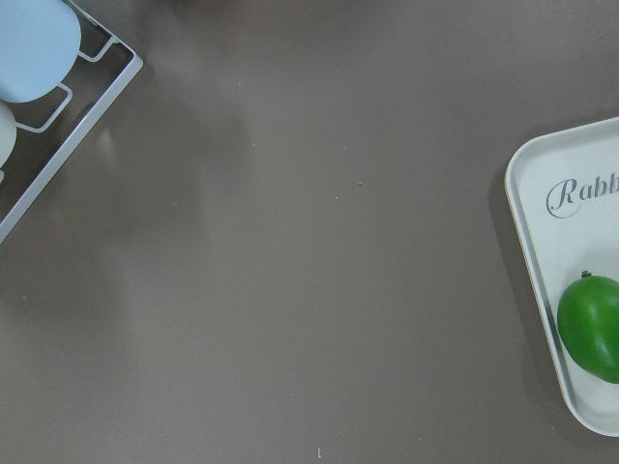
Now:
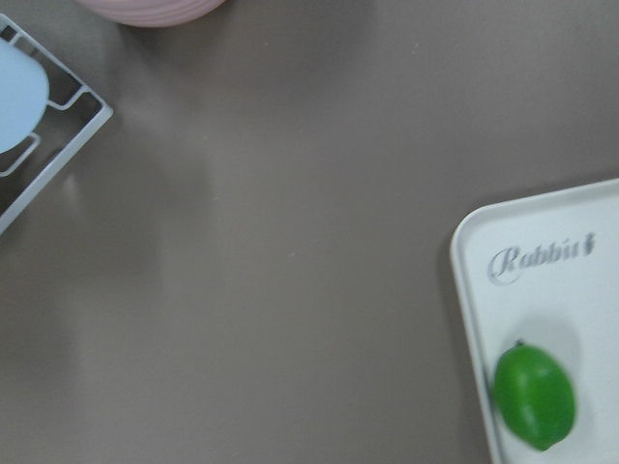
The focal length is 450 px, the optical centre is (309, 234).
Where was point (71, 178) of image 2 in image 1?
[105, 132]
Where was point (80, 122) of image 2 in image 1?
[111, 74]
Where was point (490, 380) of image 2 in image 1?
[554, 316]
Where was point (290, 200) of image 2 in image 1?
[332, 142]
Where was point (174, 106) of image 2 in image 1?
[206, 53]
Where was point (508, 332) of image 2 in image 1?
[570, 266]
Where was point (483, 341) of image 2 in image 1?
[543, 278]
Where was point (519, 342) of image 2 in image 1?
[585, 273]
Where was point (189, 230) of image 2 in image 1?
[229, 179]
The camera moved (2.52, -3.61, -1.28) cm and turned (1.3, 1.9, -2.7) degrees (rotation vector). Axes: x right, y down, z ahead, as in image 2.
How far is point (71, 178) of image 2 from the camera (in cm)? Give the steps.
Same point in image 1: (105, 132)
Lens distortion: small
Without the rotation = (105, 132) rotated by (-1.3, -1.9, 2.7) degrees = (93, 131)
Shift in y = 131 - 178 = -47 px
Pixels from centre = 131 - 234 = -103 px
Depth = (focal length * move down - pixels from centre * move ahead) / shift = (450 * (-3.61) - (-103) * (-1.28)) / (-47) = (-1624.5 - 131.84) / (-47) = -1756.34 / (-47) = 37.4 cm
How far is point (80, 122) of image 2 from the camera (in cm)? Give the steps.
Same point in image 1: (111, 74)
Lens distortion: small
Without the rotation = (111, 74) rotated by (-1.3, -1.9, 2.7) degrees = (102, 74)
Shift in y = 74 - 122 = -48 px
Pixels from centre = 74 - 234 = -160 px
Depth = (focal length * move down - pixels from centre * move ahead) / shift = (450 * (-3.61) - (-160) * (-1.28)) / (-48) = (-1624.5 - 204.8) / (-48) = -1829.3 / (-48) = 38.1 cm
